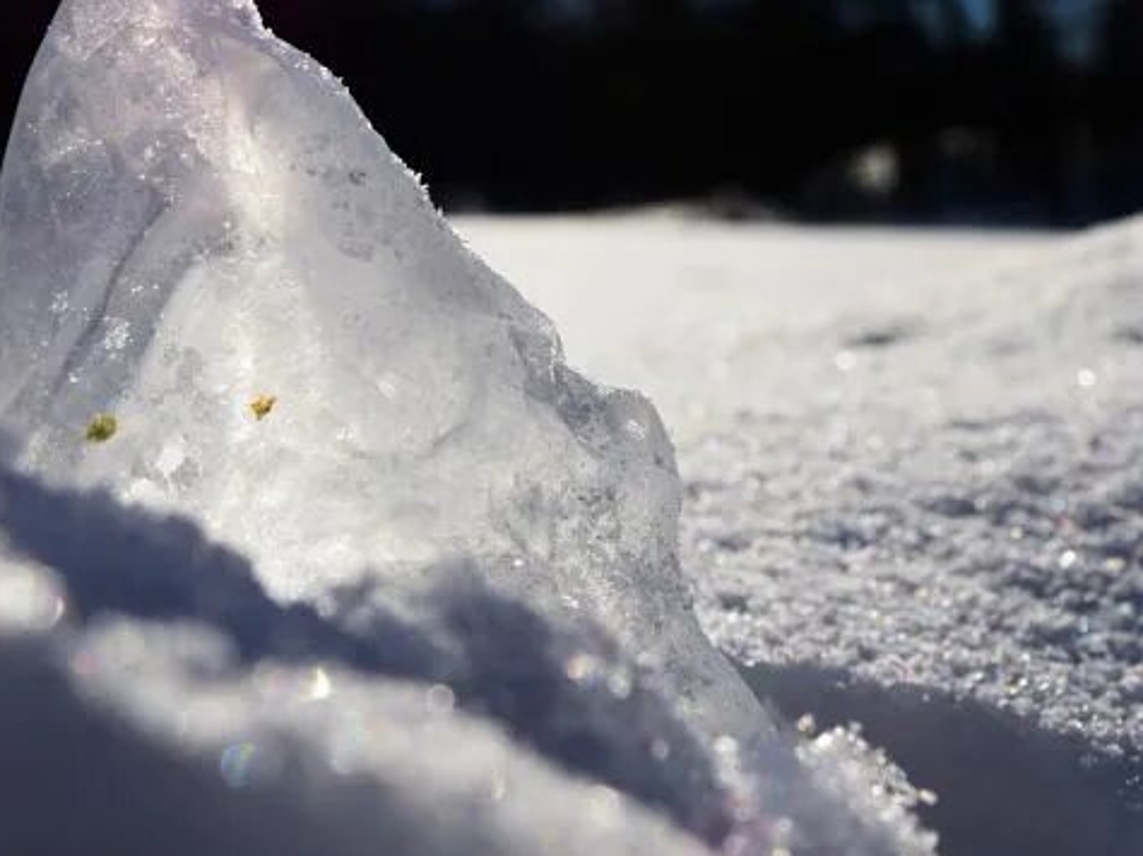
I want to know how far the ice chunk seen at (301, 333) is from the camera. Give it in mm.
270 mm

